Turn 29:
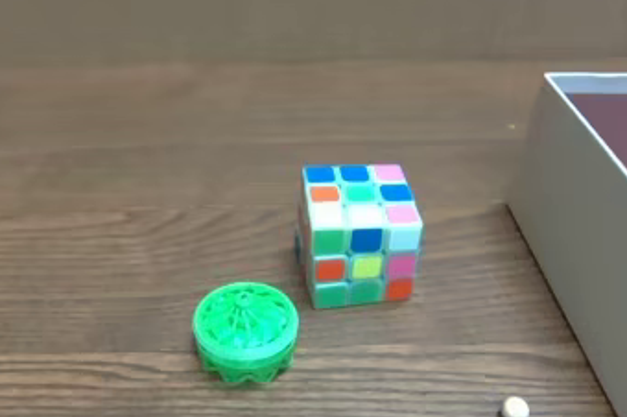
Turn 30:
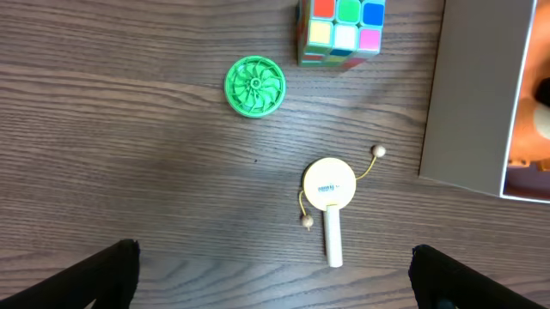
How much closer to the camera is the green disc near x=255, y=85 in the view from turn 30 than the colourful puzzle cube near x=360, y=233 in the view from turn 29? 67 mm
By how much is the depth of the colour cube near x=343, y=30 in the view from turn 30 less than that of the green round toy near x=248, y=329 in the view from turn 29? 88 mm
